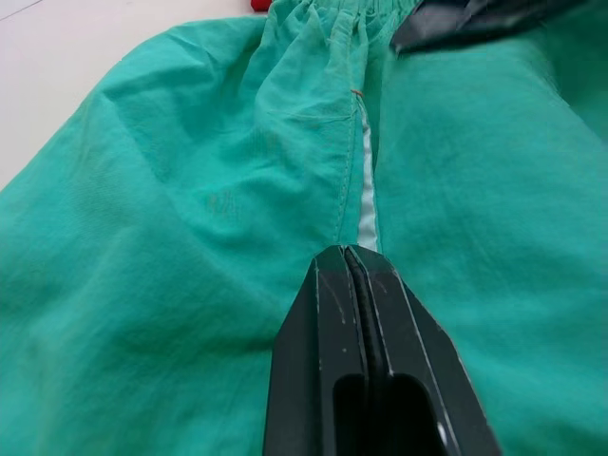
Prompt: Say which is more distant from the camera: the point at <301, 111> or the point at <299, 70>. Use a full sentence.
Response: Between the point at <299, 70> and the point at <301, 111>, the one that lies farther from the camera is the point at <299, 70>.

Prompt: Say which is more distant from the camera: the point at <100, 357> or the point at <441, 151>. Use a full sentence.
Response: Between the point at <441, 151> and the point at <100, 357>, the one that lies farther from the camera is the point at <441, 151>.

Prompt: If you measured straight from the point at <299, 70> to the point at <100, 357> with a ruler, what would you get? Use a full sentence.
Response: Going straight from the point at <299, 70> to the point at <100, 357> covers 12.6 centimetres.

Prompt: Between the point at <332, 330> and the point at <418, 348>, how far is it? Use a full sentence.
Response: From the point at <418, 348> to the point at <332, 330> it is 1.4 centimetres.

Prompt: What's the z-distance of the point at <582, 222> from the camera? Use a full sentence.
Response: The camera sees the point at <582, 222> at a depth of 8.1 centimetres.

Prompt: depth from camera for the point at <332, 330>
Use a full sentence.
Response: Along the camera's viewing axis, the point at <332, 330> is 6.2 centimetres out.

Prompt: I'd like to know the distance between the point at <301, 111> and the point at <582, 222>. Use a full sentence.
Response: The vector from the point at <301, 111> to the point at <582, 222> has a length of 8.9 centimetres.

